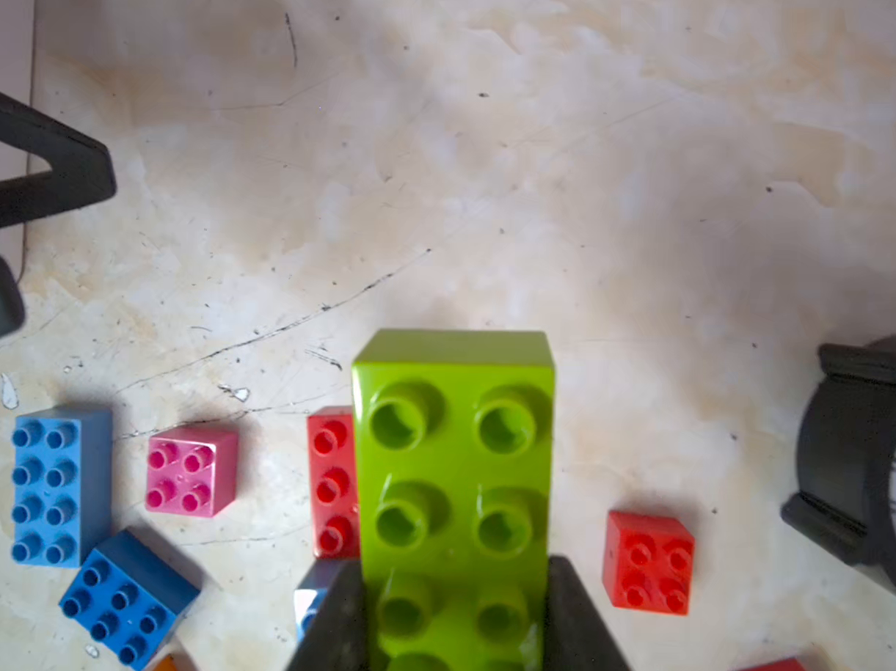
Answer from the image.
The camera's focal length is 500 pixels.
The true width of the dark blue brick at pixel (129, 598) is 48 mm.
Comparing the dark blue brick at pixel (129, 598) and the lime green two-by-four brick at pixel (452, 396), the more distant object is the dark blue brick.
